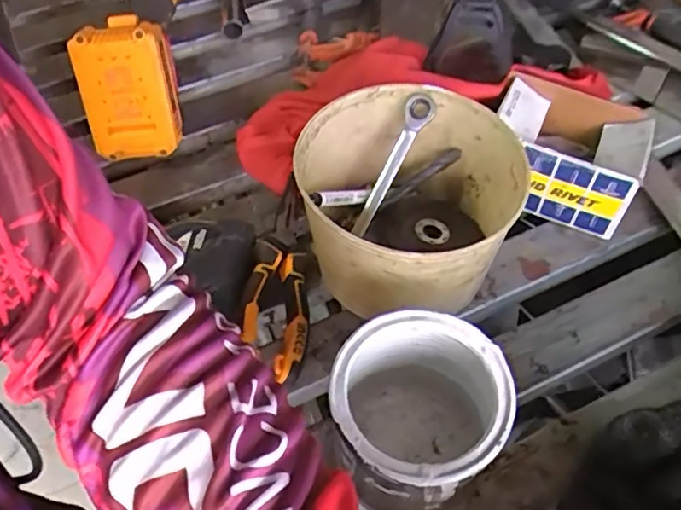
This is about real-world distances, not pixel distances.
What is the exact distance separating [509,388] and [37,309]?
23.7cm

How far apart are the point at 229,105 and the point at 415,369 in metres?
0.369

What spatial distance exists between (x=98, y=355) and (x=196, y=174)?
39.1 cm

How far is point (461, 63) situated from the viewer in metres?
0.601

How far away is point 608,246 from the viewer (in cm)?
51.5

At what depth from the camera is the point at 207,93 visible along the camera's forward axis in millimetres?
674

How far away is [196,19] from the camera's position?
0.729 m

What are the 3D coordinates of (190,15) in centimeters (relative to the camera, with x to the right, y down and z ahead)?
(-18.0, -28.8, 73.6)

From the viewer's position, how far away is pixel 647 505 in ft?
1.271

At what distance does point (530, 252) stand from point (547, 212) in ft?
0.138

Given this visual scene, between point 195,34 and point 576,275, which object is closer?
point 576,275

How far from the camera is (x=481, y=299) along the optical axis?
0.498 m

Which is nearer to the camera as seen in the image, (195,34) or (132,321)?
(132,321)

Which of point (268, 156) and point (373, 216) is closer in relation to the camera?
point (373, 216)

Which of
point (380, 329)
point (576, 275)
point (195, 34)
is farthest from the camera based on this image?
point (195, 34)

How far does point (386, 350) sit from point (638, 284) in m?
0.240

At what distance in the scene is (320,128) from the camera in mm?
473

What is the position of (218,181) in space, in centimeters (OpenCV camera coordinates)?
(-12.3, -7.4, 61.4)

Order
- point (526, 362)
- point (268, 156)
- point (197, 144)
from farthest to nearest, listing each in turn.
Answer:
point (197, 144) > point (268, 156) > point (526, 362)

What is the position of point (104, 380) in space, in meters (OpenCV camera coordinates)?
(-0.100, 0.053, 0.258)

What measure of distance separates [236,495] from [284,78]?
497 mm

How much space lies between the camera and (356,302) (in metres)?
0.466

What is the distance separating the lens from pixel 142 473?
241 millimetres
